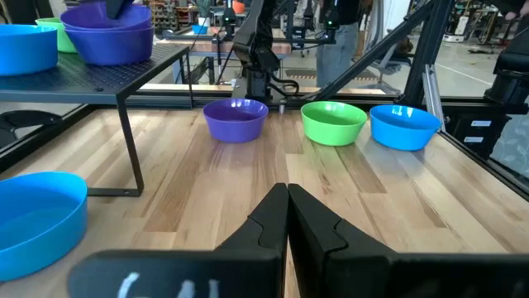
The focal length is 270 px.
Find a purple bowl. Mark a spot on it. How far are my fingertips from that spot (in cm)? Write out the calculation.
Where the fingertips would meet: pixel (291, 198), depth ≈ 11.0 cm
Purple bowl: pixel (235, 115), depth ≈ 54.0 cm
Ahead = object depth - fingertip depth = 54.0 - 11.0 = 43.0 cm
Right of the fingertips ≈ -7.1 cm
Down from the fingertips ≈ -9.1 cm
Total distance = √(ahead² + right² + down²) = √(43.0² + (-7.1)² + (-9.1)²) = 44.5 cm
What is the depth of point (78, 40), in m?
0.353
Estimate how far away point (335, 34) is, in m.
1.635
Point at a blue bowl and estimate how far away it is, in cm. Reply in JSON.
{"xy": [43, 197], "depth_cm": 30.3}
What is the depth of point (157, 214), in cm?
31.3
